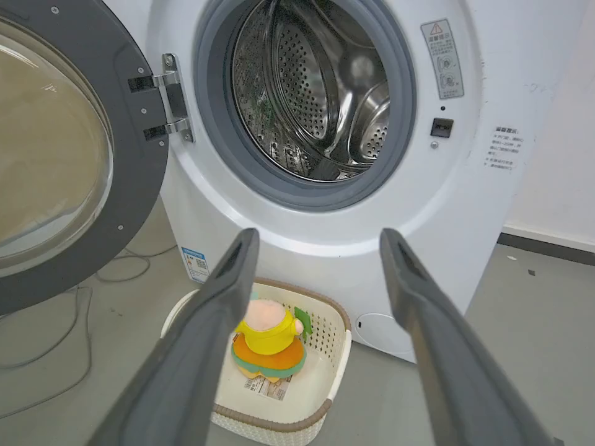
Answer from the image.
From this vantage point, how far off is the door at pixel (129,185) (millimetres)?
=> Maybe 487 mm.
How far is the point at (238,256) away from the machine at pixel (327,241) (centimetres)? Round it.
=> About 44 cm.
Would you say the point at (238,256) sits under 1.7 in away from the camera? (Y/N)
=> N
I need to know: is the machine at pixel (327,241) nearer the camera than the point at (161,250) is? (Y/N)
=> Y
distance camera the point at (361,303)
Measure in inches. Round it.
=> Looks like 22 in.
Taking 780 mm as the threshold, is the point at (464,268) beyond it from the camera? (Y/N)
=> N
